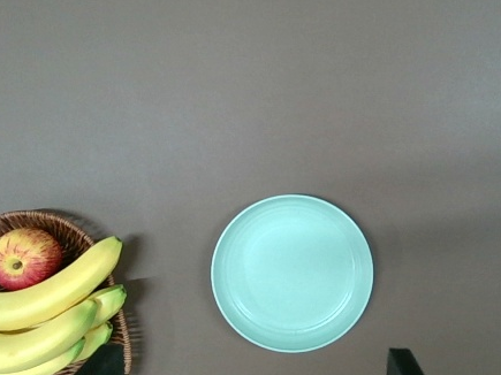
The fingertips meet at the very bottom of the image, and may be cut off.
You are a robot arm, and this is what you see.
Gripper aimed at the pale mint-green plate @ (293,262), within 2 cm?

No

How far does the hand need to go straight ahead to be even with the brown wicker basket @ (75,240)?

Still 37.5 cm.

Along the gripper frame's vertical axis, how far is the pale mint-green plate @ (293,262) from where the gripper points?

Move 4.6 cm down.

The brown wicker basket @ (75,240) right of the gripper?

No

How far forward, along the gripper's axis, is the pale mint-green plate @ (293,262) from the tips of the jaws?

Close to 40.0 cm.

